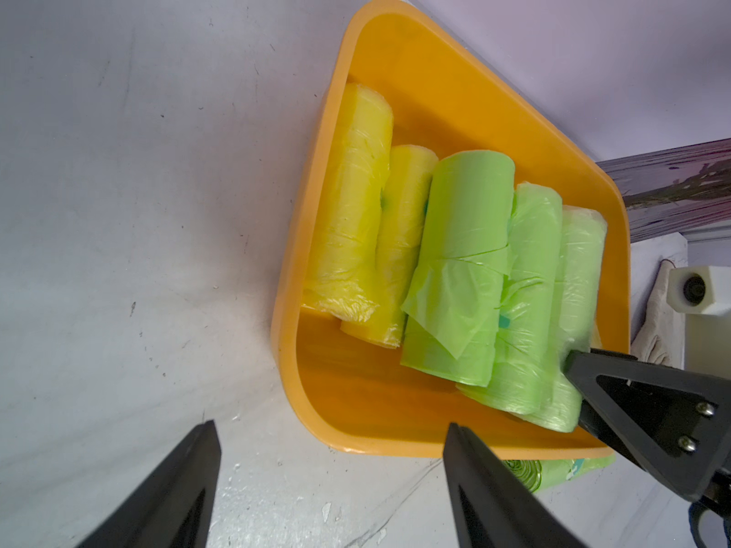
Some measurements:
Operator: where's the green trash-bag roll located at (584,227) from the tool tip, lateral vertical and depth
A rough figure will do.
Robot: 0.17 m to the right, 0.02 m up and 0.14 m forward, gripper frame.
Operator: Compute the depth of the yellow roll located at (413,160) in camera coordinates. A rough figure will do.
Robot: Roughly 0.21 m.
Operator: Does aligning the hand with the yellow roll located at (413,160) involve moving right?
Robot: Yep.
